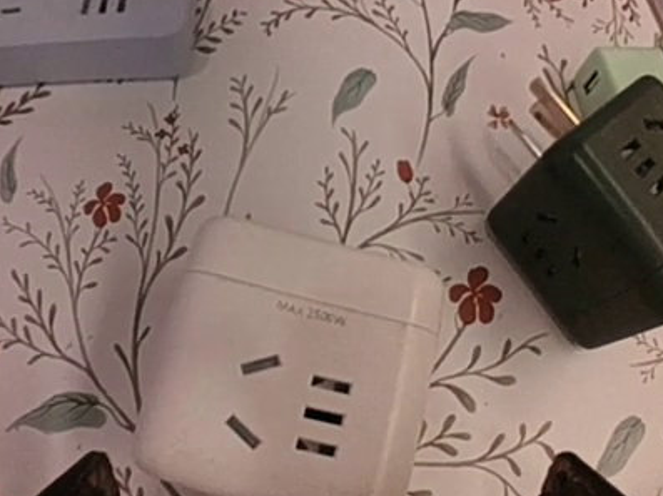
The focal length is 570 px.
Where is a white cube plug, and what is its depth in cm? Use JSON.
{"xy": [293, 373], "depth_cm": 10.7}
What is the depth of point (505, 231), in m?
0.173
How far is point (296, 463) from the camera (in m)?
0.100
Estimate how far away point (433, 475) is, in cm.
15.3
